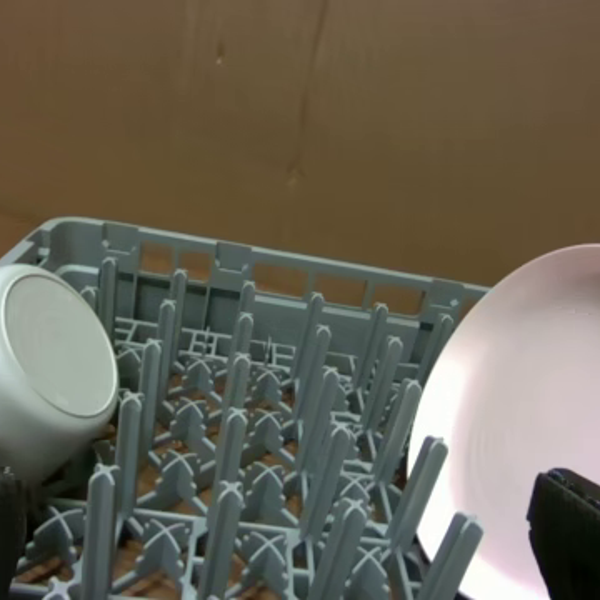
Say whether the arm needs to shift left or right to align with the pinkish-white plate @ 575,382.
Right
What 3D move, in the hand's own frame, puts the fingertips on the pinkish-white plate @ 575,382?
0.157 m right; 0.088 m down; 0.169 m forward
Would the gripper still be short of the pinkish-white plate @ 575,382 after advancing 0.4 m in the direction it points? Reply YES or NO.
NO
